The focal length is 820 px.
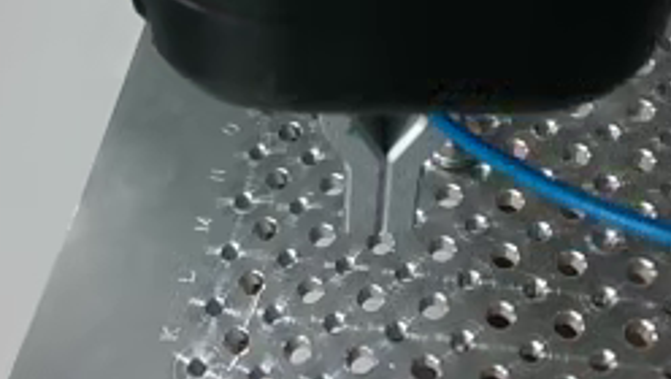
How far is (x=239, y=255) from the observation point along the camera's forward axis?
0.28 metres

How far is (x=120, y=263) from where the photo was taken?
28.5cm

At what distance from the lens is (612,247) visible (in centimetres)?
26.3

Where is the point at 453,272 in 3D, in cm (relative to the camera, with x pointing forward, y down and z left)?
(26.7, 2.7, -3.8)

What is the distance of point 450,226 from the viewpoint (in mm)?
275

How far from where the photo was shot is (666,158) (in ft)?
0.91

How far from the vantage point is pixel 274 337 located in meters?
0.26

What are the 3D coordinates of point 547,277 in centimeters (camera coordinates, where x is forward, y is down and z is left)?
(26.2, 2.8, -6.7)

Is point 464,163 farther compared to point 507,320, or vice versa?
point 464,163

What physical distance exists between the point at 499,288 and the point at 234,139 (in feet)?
0.36

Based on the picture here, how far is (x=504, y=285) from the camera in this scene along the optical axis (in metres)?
0.26

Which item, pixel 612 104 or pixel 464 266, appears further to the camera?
pixel 612 104

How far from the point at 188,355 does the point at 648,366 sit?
0.14 meters

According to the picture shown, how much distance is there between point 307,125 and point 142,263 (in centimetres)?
7.7

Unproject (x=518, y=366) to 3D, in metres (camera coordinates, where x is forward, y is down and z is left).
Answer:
(0.249, 0.053, -0.055)

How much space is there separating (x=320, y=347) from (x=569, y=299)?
7.9cm

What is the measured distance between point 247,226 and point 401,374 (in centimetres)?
7.5

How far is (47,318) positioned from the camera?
0.28 m

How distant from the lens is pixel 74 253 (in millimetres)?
290

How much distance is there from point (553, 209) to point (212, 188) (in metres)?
0.12
